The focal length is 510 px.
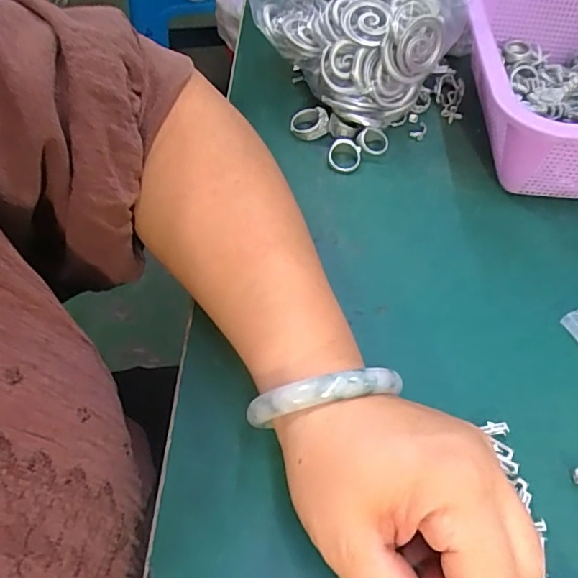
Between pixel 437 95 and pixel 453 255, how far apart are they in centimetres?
16.2

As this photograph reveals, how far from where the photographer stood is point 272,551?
9.09 inches

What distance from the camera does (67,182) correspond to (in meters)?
0.24

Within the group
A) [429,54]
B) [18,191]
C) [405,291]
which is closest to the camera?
[18,191]

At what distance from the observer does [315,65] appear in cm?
36.7

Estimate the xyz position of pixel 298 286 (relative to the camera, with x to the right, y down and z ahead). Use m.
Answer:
(0.005, -0.001, 0.233)

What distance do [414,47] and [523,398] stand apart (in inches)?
9.46

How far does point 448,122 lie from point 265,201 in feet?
0.73

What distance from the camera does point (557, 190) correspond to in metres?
0.34

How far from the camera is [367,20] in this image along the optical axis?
0.35 metres

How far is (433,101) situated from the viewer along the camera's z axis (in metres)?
0.41

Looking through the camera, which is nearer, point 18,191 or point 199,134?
point 18,191

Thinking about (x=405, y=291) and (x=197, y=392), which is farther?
(x=405, y=291)

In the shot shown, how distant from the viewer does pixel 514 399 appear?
0.27m

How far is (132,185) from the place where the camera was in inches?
10.18

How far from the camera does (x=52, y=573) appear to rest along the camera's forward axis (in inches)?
7.67

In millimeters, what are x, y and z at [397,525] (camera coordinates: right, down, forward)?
(38, 81, 179)

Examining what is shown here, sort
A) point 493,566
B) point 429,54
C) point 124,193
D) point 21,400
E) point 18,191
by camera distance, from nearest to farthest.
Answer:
1. point 493,566
2. point 21,400
3. point 18,191
4. point 124,193
5. point 429,54

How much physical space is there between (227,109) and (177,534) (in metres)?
0.21

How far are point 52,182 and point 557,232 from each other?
12.11 inches

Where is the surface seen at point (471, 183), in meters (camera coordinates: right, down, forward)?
(0.134, -0.077, 0.366)

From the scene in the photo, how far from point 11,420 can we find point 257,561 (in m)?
0.12

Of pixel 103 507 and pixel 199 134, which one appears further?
pixel 199 134
